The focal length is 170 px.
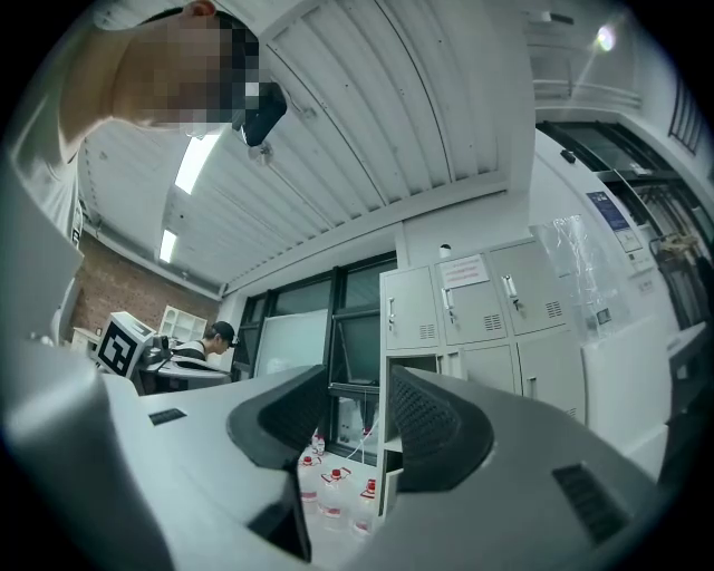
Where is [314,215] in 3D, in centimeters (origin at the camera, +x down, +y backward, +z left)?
(-84.9, -194.0, 51.5)

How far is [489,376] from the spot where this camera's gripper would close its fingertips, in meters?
0.750

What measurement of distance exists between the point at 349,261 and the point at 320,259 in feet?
1.283

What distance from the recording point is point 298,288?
2.856 meters

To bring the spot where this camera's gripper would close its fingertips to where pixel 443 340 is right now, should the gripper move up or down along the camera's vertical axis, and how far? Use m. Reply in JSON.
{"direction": "down", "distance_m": 0.194}

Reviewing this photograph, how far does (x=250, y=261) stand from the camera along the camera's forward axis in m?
2.848

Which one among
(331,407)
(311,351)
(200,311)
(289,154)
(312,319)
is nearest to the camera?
(289,154)

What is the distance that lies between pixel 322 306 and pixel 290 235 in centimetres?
110.0

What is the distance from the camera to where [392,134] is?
1108 mm

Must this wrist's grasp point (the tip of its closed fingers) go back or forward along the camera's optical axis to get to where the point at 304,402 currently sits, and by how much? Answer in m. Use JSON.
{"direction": "back", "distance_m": 0.031}

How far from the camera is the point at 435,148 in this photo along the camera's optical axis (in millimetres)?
1167

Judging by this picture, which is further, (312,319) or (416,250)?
(312,319)

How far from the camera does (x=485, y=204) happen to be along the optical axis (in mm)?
1265

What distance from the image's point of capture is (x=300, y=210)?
1855 mm

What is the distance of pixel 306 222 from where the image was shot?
6.683ft

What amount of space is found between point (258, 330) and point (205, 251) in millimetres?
1817

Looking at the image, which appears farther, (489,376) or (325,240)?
(325,240)

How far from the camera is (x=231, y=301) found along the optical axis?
3465 mm

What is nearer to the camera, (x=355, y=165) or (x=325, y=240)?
(x=355, y=165)

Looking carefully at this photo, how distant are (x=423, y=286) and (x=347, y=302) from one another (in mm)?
1455

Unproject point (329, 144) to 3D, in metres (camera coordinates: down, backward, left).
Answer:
(-1.217, -1.200, 0.230)

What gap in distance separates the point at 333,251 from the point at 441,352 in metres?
1.745

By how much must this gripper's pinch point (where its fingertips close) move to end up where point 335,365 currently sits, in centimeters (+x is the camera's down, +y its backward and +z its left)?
(83.2, -165.4, 22.6)

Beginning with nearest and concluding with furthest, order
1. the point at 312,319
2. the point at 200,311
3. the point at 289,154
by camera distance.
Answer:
the point at 289,154
the point at 312,319
the point at 200,311

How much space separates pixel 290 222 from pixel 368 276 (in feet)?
4.048

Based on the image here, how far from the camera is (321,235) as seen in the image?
2.216 meters

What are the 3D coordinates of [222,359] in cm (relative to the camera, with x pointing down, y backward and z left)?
(153.1, -277.9, 275.1)
